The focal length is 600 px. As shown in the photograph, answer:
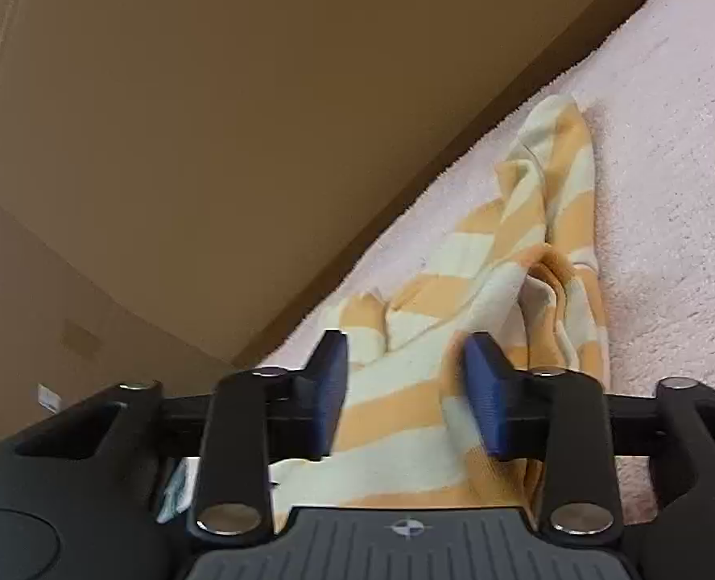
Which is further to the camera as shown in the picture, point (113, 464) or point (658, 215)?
point (658, 215)

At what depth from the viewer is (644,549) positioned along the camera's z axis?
0.175 ft

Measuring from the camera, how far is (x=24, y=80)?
17.13 inches

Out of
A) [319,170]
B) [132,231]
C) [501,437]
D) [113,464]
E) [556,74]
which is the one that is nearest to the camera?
[113,464]

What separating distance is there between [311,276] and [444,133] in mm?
177

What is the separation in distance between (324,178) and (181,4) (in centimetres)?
16.2

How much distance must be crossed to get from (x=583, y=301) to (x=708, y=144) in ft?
0.233

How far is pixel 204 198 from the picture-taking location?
47.0 centimetres

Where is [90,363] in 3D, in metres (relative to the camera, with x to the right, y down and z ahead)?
(-0.363, 0.108, 0.762)

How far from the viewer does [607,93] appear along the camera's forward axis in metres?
0.263

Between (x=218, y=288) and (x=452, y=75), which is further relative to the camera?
(x=218, y=288)

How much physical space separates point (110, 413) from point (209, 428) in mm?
17

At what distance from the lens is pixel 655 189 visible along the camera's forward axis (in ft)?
0.623

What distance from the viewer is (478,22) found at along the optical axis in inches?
13.04

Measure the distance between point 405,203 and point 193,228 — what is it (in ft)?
0.605

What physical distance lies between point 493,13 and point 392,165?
5.16 inches

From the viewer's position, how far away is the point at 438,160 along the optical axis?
0.406m

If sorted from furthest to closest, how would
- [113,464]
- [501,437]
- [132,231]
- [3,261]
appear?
[3,261], [132,231], [501,437], [113,464]

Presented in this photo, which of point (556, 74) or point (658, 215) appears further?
point (556, 74)

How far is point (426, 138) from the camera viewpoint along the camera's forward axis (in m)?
0.395

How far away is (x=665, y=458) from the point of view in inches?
3.02

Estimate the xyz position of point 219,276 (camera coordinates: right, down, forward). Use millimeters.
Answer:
(-123, -10, 529)

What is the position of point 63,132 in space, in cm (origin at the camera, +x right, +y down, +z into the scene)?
(-25.6, -12.6, 46.2)
